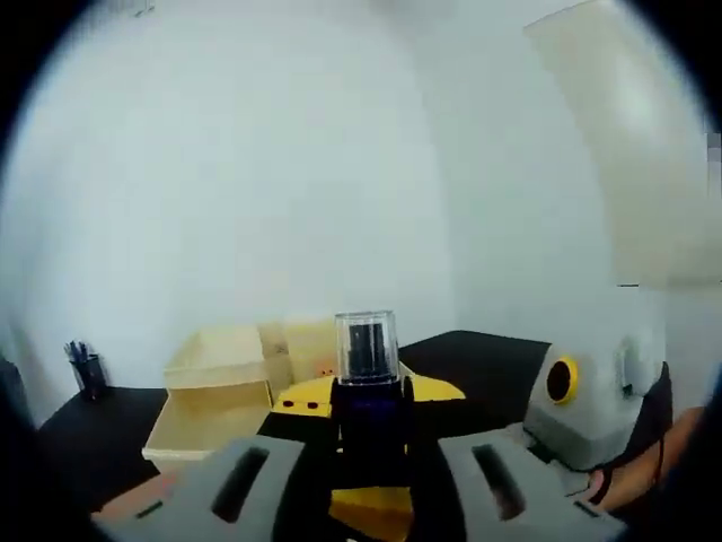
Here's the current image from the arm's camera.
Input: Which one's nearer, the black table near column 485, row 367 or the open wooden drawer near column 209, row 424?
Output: open wooden drawer
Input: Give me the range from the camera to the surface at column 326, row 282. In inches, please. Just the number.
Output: 22.1
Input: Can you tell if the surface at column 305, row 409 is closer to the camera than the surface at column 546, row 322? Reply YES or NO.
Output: YES
